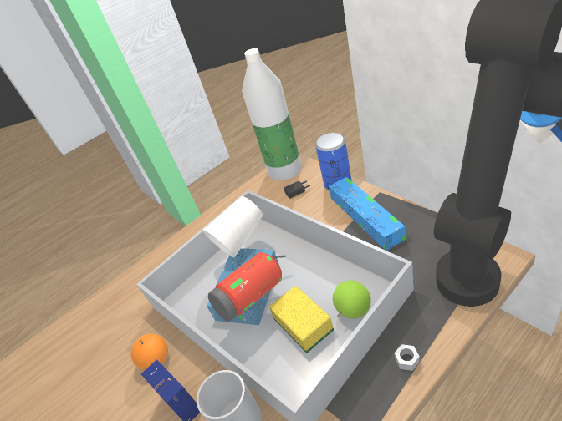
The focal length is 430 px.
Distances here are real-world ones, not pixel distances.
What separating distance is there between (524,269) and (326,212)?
0.40 metres

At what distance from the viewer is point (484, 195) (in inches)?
23.21

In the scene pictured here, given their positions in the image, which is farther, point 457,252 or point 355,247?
point 355,247

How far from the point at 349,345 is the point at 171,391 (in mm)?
268

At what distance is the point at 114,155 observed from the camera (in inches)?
105.58

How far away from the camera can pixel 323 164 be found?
3.129 ft

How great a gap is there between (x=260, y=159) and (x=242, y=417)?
69.96 inches

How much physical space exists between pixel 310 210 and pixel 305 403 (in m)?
0.47

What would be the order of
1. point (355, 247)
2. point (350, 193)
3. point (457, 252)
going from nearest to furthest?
point (457, 252), point (355, 247), point (350, 193)

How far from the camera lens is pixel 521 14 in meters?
0.48

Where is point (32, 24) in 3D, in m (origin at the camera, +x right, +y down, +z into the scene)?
(-1.376, -1.031, 2.454)

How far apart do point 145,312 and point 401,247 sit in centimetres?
51.6

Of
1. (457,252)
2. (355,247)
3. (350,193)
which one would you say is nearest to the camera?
(457,252)

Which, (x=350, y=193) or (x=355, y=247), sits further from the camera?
(x=350, y=193)

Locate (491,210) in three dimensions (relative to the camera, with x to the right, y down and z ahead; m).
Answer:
(0.296, 0.001, 0.602)

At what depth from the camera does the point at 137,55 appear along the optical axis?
72.23 inches

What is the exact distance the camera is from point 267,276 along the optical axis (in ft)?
2.39

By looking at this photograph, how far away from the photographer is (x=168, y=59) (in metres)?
1.93

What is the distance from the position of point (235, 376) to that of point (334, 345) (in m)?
0.18

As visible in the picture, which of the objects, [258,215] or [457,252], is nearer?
[457,252]

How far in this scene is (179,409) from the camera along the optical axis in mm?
647

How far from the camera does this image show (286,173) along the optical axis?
41.82 inches

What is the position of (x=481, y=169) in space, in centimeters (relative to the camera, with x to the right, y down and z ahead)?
(26.9, -5.6, 57.4)
